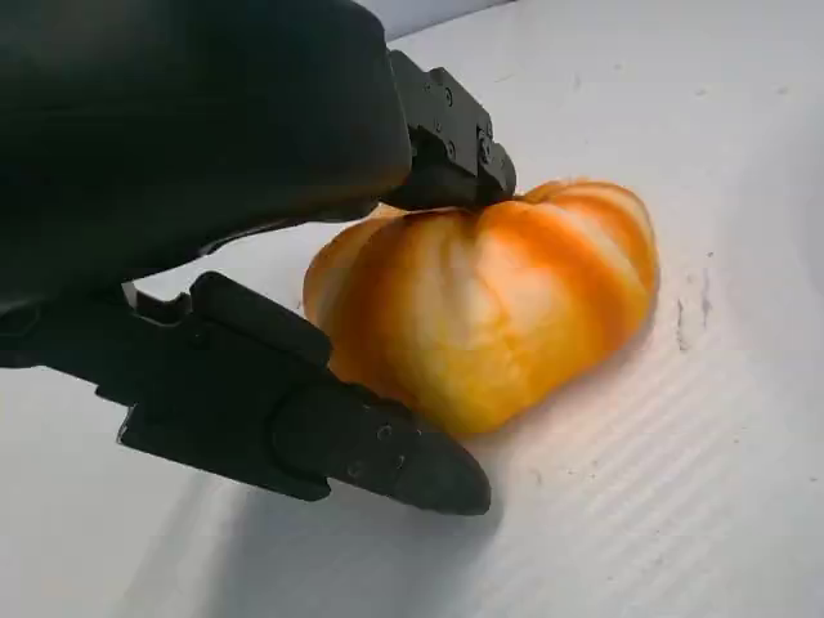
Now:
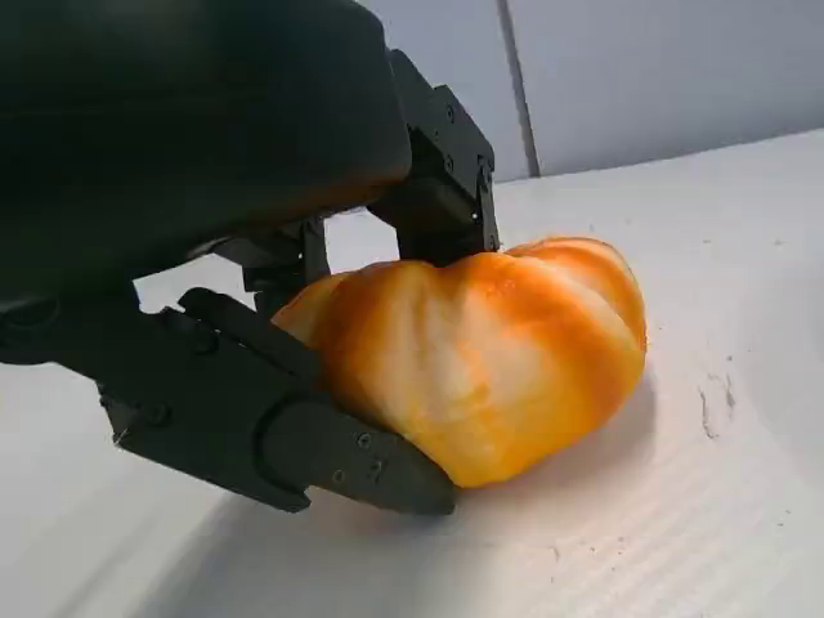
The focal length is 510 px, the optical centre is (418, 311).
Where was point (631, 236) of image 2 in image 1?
[619, 92]
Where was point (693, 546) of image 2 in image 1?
[658, 465]
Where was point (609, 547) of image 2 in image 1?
[585, 470]
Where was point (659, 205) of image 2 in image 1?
[652, 43]
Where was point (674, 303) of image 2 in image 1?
[659, 185]
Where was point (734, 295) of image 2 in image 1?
[723, 171]
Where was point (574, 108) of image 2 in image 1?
out of view
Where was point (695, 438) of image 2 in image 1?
[669, 351]
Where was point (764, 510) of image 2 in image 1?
[724, 426]
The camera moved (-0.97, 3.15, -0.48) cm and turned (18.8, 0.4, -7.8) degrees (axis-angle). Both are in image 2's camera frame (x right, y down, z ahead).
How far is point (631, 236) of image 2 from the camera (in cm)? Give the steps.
Match in image 1: (619, 92)
Lens distortion: small
Corrected for the turn = (619, 92) rotated by (-18.8, -0.4, 7.8) degrees = (616, 297)
Shift in y = 297 - 236 = 61 px
Pixels from centre = 297 - 311 = -14 px
Depth = (focal length · move down - pixels from centre · move ahead) / shift = (510 · 3.15 - (-14) · (-0.48)) / 61 = (1606.5 - 6.72) / 61 = 1599.78 / 61 = 26.2 cm
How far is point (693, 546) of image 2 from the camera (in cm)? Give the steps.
Match in image 1: (658, 465)
Lens distortion: small
Corrected for the turn = (658, 465) rotated by (-18.8, -0.4, 7.8) degrees = (659, 715)
Shift in y = 715 - 546 = 169 px
Pixels from centre = 715 - 311 = 404 px
Depth = (focal length · move down - pixels from centre · move ahead) / shift = (510 · 3.15 - 404 · (-0.48)) / 169 = (1606.5 - (-193.92)) / 169 = 1800.42 / 169 = 10.7 cm
